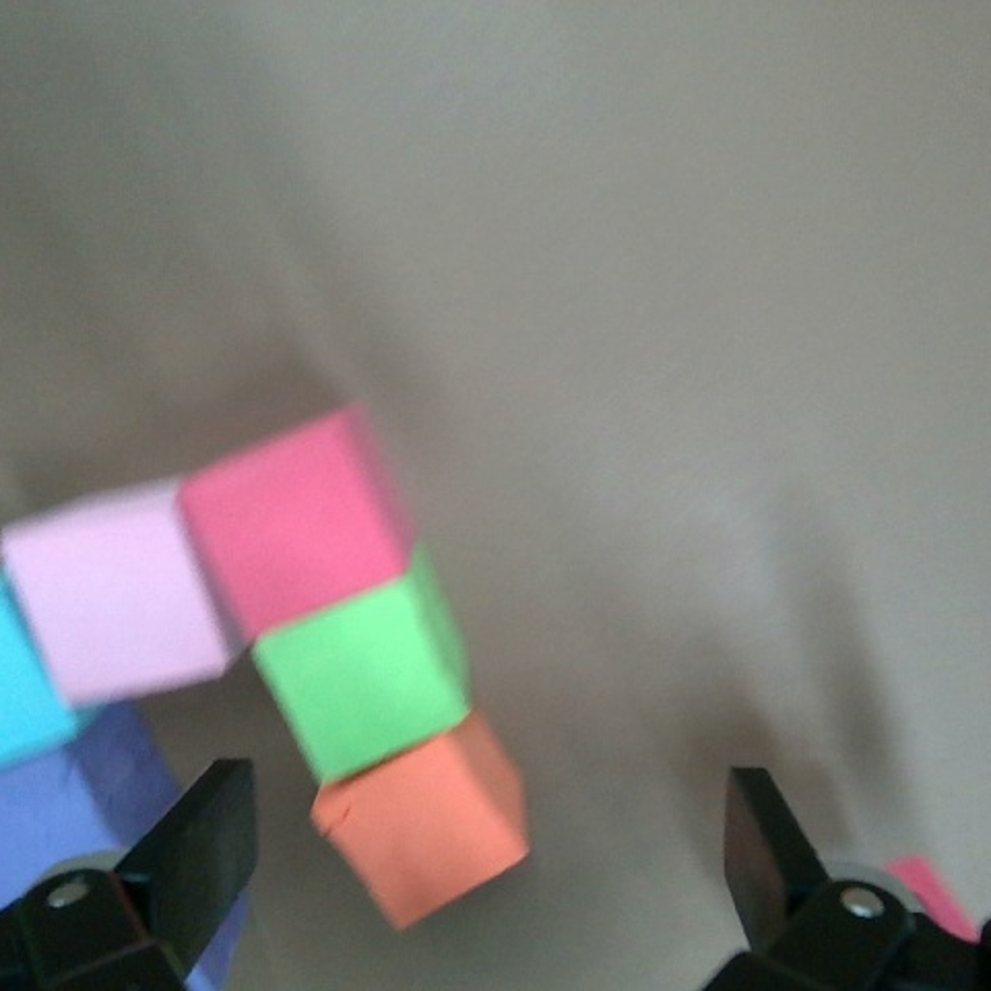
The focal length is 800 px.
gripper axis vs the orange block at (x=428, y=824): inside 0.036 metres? No
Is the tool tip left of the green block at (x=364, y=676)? No
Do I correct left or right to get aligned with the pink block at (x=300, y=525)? Left
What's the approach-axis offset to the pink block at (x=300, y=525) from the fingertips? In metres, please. 0.113 metres
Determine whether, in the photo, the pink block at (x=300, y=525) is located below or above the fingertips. Above
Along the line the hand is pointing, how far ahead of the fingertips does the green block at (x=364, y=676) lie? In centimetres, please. 12.1 centimetres
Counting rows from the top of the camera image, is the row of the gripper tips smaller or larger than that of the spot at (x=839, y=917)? Smaller
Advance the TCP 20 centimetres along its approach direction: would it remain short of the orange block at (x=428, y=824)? No
